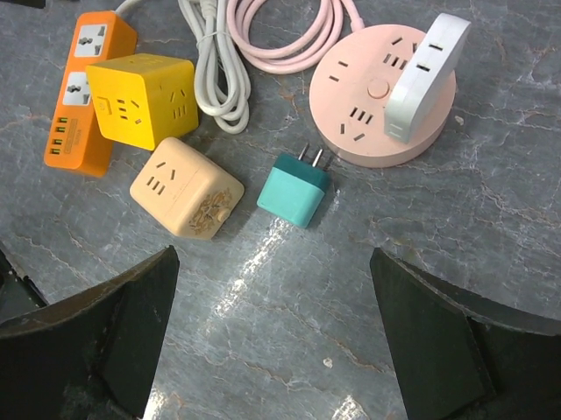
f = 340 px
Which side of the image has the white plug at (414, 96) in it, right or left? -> right
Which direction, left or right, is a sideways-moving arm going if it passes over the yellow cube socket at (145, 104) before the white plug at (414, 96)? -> right
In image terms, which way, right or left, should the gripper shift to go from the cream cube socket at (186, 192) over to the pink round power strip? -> right
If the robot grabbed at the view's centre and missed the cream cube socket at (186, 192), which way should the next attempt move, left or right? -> left
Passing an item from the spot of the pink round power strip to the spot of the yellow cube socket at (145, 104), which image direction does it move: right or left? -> left
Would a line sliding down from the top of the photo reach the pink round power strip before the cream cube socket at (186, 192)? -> yes
